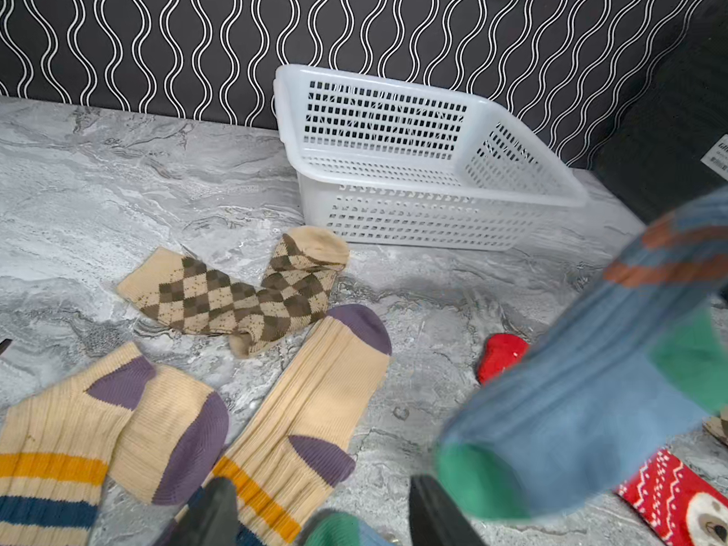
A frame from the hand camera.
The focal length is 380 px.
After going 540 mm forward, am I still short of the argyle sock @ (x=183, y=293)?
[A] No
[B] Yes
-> A
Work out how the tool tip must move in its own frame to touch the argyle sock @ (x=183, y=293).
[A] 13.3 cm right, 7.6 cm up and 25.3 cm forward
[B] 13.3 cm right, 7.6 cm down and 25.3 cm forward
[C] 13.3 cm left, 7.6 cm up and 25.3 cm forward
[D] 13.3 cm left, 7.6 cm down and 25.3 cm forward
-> D
